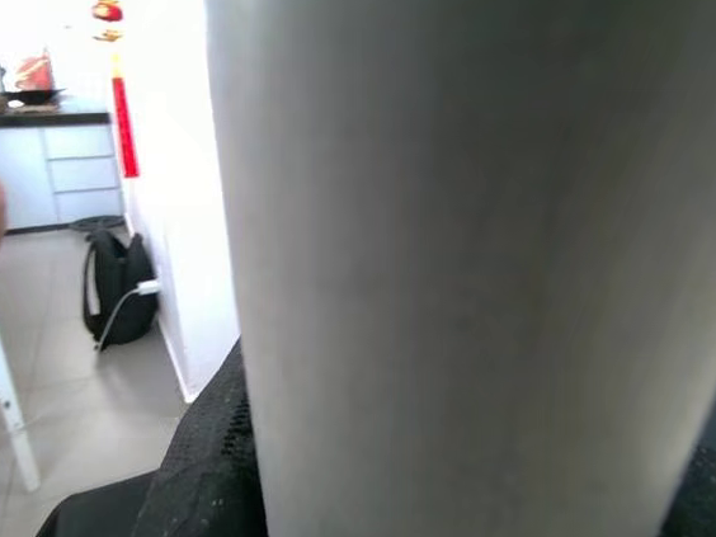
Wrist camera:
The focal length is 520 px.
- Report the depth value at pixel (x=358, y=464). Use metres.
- It's 0.058 m away.
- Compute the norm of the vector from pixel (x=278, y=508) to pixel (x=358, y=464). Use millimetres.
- Straight line: 13 mm.
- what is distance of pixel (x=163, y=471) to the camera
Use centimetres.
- Close to 6.5 cm.
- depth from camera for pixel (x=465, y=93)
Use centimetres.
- Approximately 4.2 cm.
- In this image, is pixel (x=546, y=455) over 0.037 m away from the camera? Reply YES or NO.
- YES
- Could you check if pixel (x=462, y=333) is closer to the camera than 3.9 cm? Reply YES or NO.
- NO
